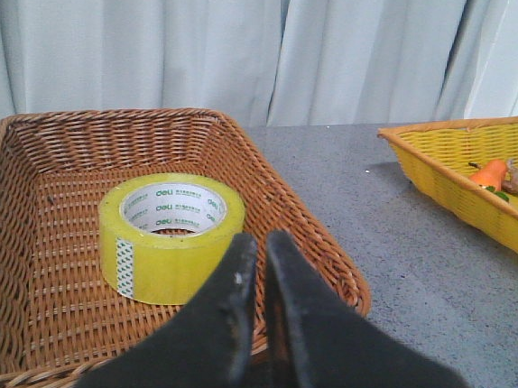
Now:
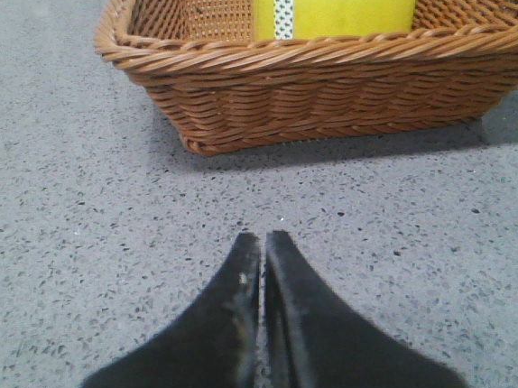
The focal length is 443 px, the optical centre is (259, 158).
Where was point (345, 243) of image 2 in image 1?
out of view
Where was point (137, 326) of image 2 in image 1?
out of view
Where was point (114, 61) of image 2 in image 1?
out of view
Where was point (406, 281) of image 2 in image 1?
out of view
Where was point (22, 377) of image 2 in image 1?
out of view
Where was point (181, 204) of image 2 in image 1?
out of view
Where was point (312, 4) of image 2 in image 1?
[150, 257]
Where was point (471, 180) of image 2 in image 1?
out of view
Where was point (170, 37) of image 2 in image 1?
[10, 267]
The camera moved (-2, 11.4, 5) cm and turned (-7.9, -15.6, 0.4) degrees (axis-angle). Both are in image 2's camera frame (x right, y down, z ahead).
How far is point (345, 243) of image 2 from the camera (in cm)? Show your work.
In image 1: out of view, so can't triangulate
Depth by eye ≈ 18.5 cm
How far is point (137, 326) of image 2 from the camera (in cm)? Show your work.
In image 1: out of view, so can't triangulate
Depth by eye ≈ 15.5 cm
